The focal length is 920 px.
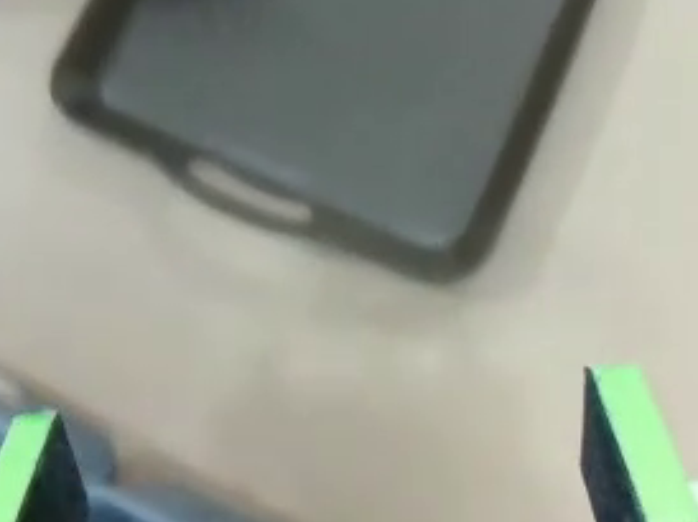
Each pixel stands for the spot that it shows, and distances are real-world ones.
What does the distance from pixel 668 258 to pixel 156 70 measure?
333 mm

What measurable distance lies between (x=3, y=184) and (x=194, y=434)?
0.662 feet

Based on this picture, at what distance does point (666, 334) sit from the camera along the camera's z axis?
51.9 centimetres

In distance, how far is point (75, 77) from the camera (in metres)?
0.548

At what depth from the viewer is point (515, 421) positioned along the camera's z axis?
20.55 inches

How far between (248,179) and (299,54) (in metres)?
0.083

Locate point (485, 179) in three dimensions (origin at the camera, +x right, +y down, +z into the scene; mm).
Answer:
(80, -46, 535)

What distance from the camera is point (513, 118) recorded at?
0.537 meters

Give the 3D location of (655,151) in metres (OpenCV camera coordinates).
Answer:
(0.184, -0.062, 0.531)

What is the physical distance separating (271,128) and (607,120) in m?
0.203

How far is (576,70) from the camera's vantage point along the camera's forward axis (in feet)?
1.775

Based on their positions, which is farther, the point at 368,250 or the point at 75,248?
the point at 75,248

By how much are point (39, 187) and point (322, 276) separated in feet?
0.621

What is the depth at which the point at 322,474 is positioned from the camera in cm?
52.8

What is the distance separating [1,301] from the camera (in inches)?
21.87

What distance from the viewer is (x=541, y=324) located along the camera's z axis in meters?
0.526

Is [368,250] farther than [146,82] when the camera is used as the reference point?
No

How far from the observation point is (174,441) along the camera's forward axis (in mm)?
537

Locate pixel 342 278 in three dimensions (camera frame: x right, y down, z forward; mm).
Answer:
(-3, 11, 539)

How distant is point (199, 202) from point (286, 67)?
98mm
